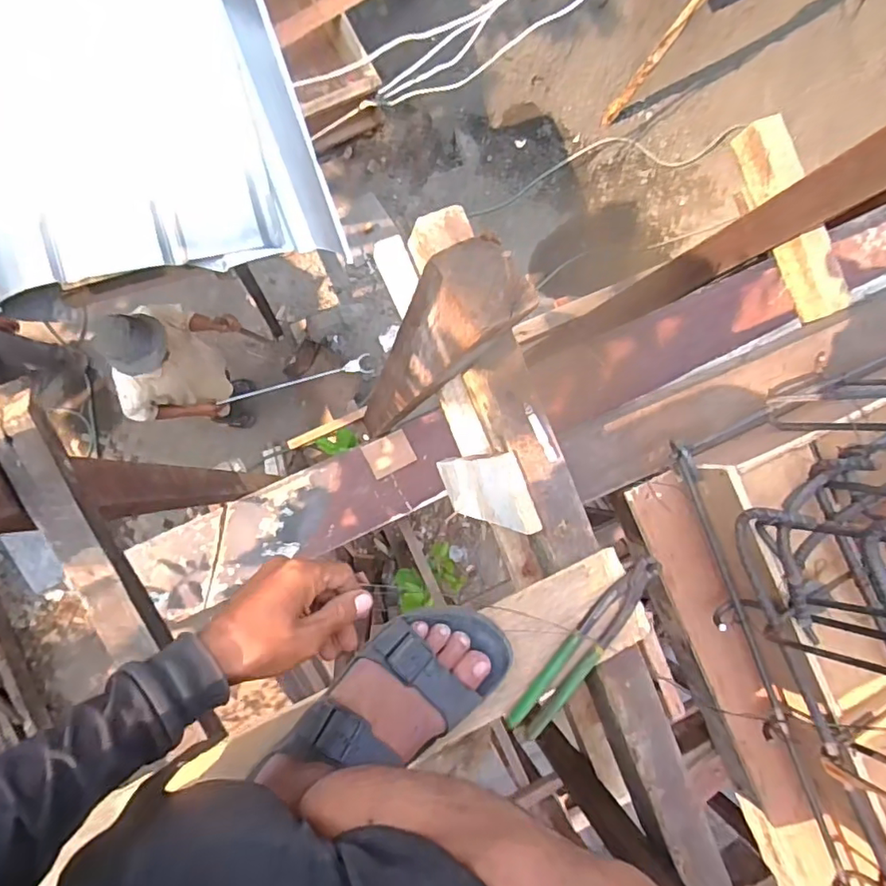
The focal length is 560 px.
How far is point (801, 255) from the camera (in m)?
0.899
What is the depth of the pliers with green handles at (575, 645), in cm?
56.9
